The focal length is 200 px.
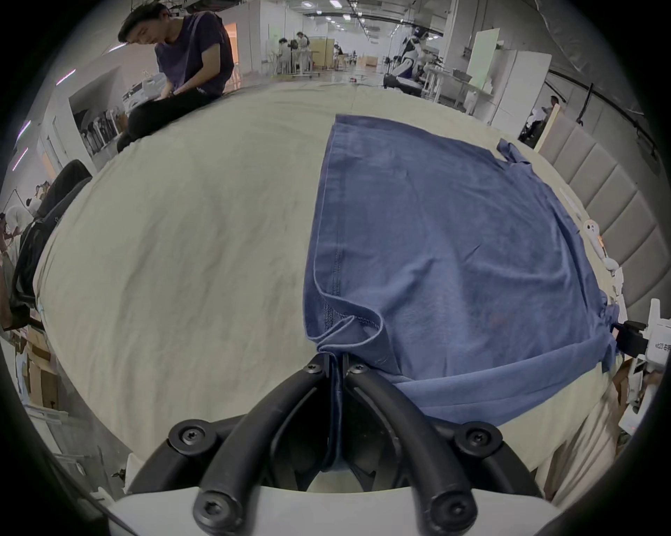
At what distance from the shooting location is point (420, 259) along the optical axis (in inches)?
6.12

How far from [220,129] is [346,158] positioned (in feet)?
0.929

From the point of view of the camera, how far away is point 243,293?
0.128m

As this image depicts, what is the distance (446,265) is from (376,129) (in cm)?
26.0

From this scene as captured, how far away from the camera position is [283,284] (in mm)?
135

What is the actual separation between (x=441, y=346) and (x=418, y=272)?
6.0cm

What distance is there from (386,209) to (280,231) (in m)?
0.101

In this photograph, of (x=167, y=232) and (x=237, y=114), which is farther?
(x=237, y=114)

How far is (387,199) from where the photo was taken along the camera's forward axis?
190 millimetres

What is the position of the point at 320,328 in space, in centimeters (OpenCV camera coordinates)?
(-1.0, 3.8, 12.3)

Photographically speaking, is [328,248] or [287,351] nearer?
[287,351]

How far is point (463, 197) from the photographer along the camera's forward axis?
8.17 inches

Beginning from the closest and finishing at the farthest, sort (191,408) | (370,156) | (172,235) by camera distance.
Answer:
(191,408) < (172,235) < (370,156)

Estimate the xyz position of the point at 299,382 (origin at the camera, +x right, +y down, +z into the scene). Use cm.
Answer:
(-1.5, 4.9, 7.6)

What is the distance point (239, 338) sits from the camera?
11.4cm

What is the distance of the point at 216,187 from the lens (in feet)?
0.602

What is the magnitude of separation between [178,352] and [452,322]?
0.656 feet

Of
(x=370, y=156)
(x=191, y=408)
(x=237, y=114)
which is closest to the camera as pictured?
(x=191, y=408)

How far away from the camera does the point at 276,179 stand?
7.53 inches

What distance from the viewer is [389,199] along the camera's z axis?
0.190 meters

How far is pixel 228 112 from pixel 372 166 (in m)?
0.449

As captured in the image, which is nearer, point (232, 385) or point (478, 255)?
point (232, 385)

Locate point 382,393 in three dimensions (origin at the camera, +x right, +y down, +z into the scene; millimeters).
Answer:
(19, 50, 68)
